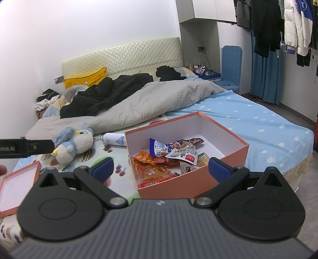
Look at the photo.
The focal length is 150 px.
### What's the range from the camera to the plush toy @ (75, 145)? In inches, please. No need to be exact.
24

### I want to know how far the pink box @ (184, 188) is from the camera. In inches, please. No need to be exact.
13

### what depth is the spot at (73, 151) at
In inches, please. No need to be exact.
23

